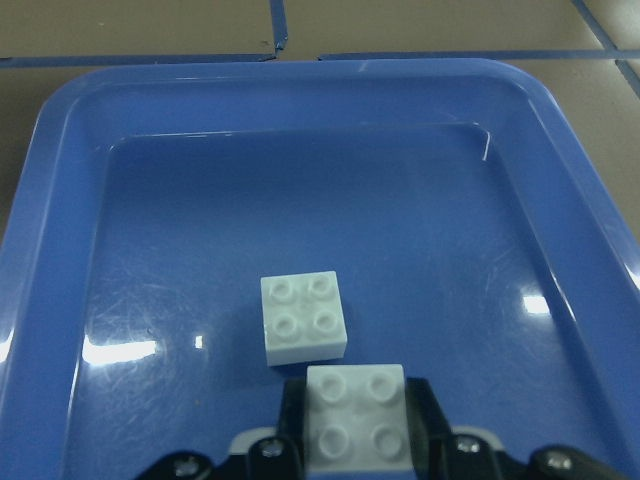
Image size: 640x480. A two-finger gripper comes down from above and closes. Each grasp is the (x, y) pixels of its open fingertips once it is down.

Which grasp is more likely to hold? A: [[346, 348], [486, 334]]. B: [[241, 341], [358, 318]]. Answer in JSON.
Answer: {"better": "B", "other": "finger_hits_object"}

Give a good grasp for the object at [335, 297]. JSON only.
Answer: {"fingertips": [[237, 331], [363, 317]]}

